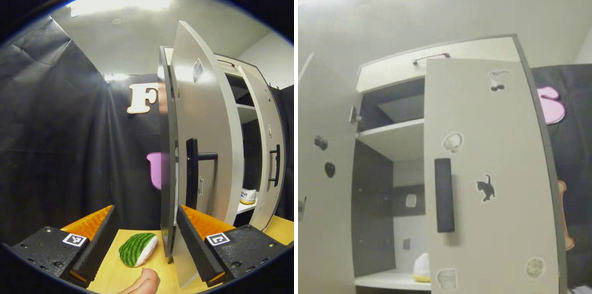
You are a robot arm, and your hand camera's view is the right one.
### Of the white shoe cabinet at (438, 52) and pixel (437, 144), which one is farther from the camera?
The white shoe cabinet at (438, 52) is the farther one.

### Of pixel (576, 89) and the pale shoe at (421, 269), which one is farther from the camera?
Pixel (576, 89) is the farther one.

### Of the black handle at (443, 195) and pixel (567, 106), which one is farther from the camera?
Pixel (567, 106) is the farther one.

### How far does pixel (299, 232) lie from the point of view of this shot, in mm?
Looks like 379 millimeters.

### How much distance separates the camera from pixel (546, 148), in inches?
About 19.3 inches from the camera.

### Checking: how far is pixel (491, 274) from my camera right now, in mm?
Looks like 367 millimeters.

